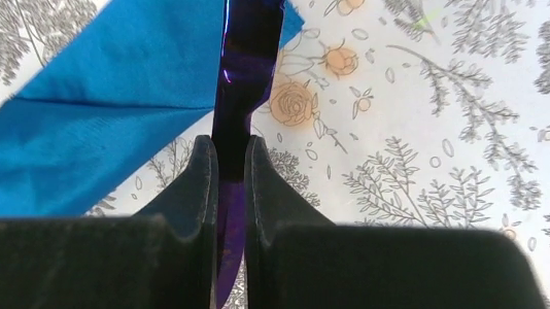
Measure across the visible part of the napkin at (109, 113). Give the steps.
Real size ≈ 8.5 cm
Edges: (56, 56), (150, 157)
Size in pixels = √((150 − 56)² + (157 − 56)²) = 138 px
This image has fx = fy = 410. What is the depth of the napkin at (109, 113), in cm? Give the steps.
Distance = focal length × real size ÷ size in pixels = 410 × 8.5 ÷ 138 = 25.3 cm
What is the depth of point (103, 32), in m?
0.245
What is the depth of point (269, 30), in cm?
11.7
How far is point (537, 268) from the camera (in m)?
0.241
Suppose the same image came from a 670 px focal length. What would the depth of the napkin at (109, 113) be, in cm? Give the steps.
Distance = focal length × real size ÷ size in pixels = 670 × 8.5 ÷ 138 = 41.3 cm
